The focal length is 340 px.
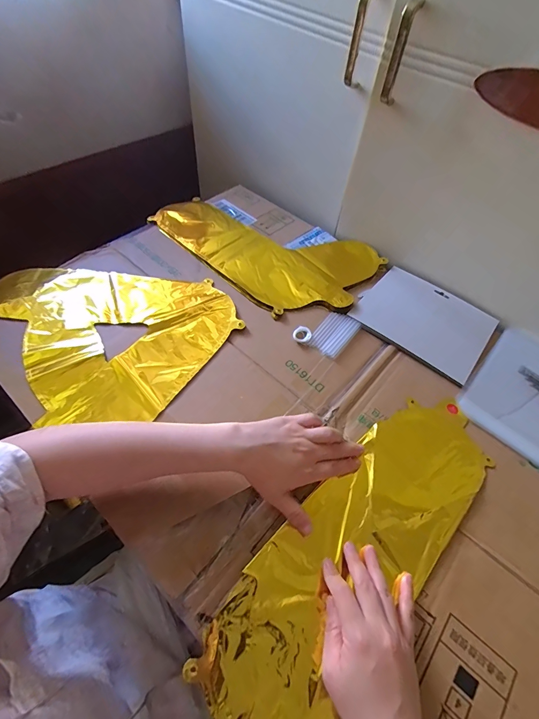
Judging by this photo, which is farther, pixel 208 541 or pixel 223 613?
pixel 208 541

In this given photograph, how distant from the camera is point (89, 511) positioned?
81.1 cm

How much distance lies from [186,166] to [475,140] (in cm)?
75.9

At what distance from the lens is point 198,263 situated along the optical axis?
0.59 metres

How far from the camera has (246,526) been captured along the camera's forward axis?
1.192 ft

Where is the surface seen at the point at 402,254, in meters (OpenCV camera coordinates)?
(0.245, -0.194, 0.627)

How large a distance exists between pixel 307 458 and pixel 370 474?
0.277ft

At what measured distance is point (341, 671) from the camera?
27.5 cm

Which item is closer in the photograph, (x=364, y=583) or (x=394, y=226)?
(x=364, y=583)

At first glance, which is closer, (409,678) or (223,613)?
(409,678)

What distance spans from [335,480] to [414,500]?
0.09 meters

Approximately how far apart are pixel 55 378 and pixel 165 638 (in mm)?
352

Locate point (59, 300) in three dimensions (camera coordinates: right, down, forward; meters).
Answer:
(-0.312, -0.087, 0.506)

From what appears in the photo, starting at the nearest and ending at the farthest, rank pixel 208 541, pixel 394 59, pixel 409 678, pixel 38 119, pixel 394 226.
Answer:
pixel 409 678 → pixel 208 541 → pixel 394 59 → pixel 394 226 → pixel 38 119

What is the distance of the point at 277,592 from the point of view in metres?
0.33

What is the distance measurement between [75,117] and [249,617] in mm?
1095

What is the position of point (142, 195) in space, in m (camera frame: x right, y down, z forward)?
(-0.357, -0.462, 0.959)

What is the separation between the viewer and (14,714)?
0.22 m

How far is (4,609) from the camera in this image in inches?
11.82

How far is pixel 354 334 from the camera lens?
51.9cm

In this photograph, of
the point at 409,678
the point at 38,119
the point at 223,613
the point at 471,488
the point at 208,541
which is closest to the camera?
the point at 409,678

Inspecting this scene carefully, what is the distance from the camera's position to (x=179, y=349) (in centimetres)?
47.4

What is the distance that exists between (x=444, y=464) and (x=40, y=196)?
0.97 metres
